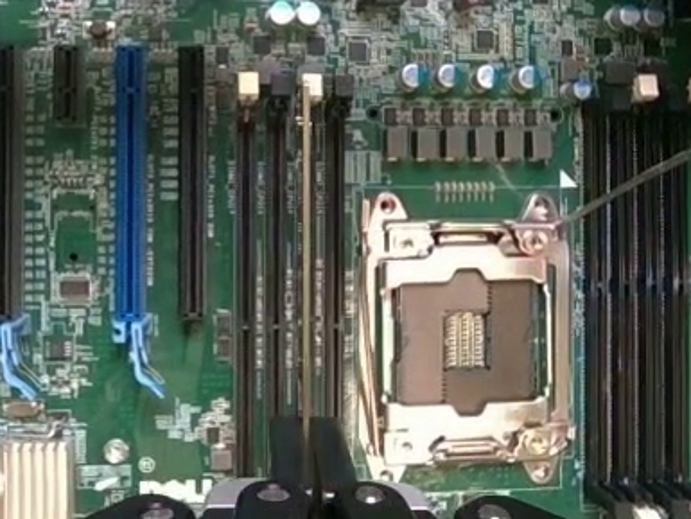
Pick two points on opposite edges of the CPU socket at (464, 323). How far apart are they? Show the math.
Real size ≈ 8.3 cm
Endpoints: (463, 461), (465, 222)
Size in the image = sqrt((465 - 463)^2 + (461 - 222)^2) = 239 px
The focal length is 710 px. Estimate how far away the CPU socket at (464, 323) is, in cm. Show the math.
Depth = focal length * real size / size in the image = 710 * 8.3 / 239 = 24.7 cm
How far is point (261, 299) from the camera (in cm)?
24.3
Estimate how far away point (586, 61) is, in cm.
25.6
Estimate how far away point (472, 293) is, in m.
0.248
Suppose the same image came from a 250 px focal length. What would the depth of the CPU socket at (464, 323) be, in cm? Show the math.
Depth = focal length * real size / size in the image = 250 * 8.3 / 239 = 8.7 cm
